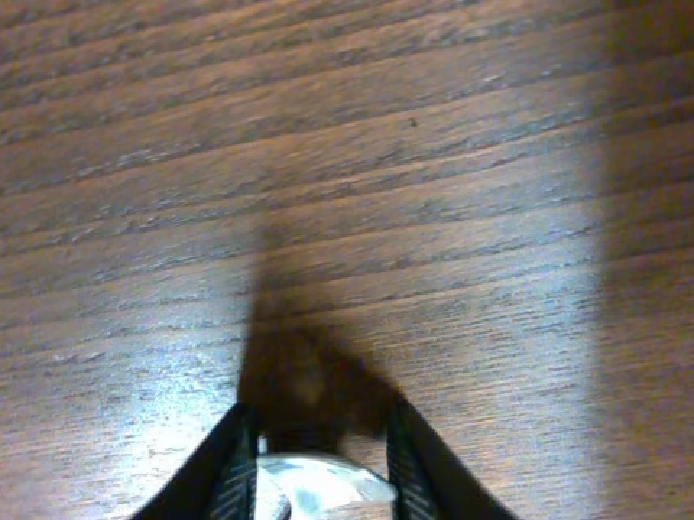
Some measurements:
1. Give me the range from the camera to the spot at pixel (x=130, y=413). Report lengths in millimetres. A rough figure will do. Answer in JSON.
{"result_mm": 95}
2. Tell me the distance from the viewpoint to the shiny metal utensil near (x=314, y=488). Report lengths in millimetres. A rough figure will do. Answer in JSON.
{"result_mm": 103}
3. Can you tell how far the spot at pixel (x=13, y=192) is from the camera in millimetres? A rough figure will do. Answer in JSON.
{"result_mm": 71}
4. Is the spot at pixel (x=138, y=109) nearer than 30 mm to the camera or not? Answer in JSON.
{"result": false}
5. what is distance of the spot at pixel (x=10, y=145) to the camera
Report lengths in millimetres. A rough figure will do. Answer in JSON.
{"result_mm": 68}
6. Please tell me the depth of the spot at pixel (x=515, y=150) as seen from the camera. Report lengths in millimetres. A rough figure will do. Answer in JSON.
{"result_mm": 70}
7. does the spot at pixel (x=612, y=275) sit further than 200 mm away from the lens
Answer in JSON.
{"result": false}
